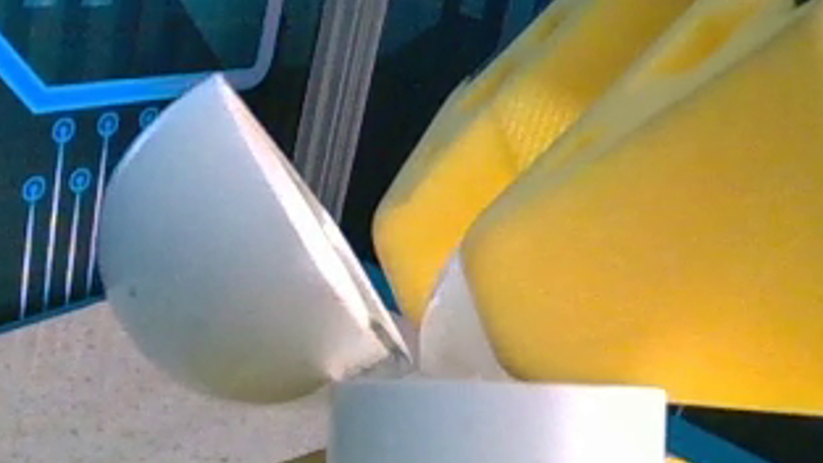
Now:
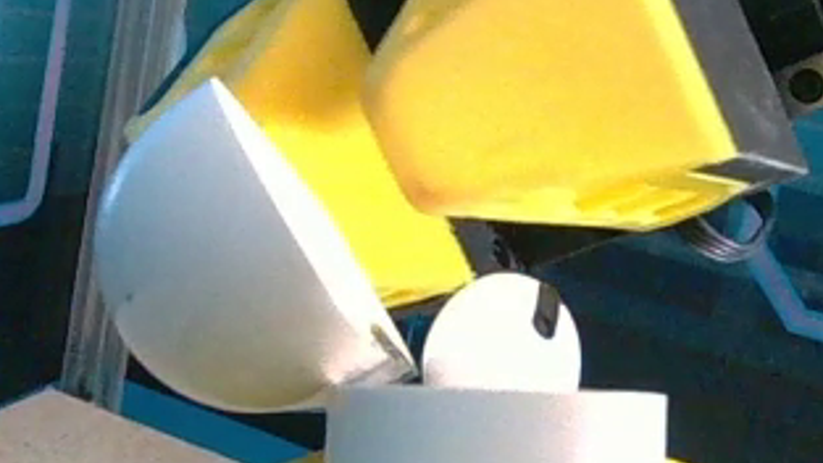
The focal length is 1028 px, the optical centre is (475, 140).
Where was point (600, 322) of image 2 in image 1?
hidden
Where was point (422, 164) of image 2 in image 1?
moved
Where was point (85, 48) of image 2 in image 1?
out of view
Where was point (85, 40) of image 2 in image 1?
out of view
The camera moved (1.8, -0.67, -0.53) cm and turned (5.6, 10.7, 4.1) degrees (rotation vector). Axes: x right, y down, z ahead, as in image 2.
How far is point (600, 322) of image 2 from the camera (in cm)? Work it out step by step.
Match in image 1: hidden, so can't triangulate
Estimated depth ≈ 74.4 cm
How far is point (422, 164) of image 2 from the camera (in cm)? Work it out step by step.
Match in image 1: it moved, so can't triangulate
Estimated depth ≈ 10.2 cm
